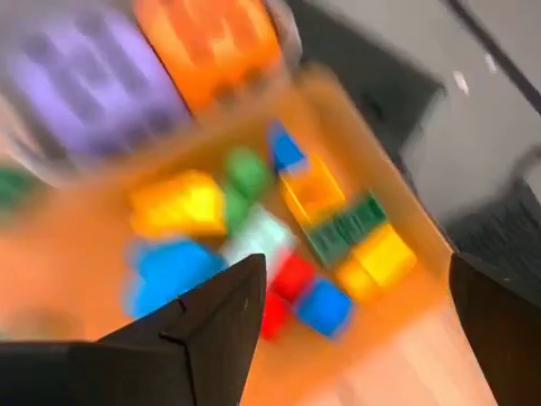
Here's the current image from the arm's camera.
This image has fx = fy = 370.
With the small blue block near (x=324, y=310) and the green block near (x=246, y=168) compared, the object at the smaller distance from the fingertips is the small blue block.
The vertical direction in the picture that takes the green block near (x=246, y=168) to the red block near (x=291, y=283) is down.
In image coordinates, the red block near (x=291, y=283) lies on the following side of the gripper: left.
